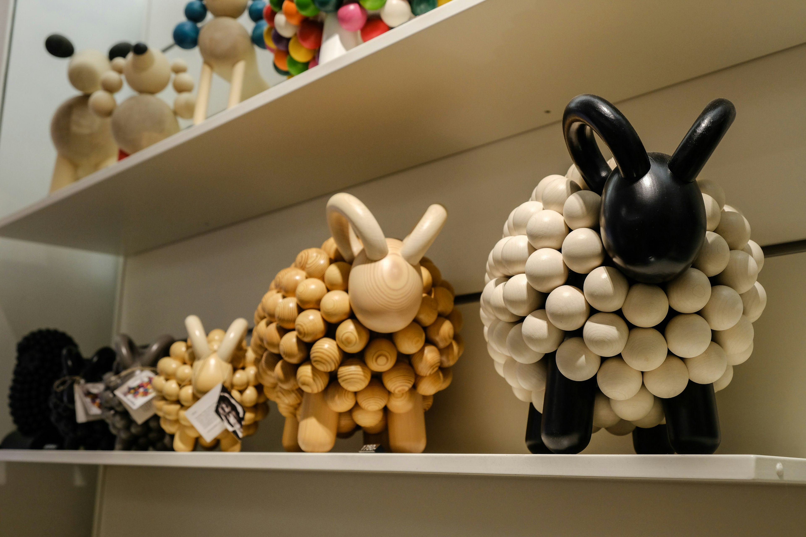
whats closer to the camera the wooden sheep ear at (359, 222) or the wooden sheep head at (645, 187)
wooden sheep head

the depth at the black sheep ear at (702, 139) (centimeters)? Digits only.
49.9

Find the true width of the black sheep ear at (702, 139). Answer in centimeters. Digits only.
1.9

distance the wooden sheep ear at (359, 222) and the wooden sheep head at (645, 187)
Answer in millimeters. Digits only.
225

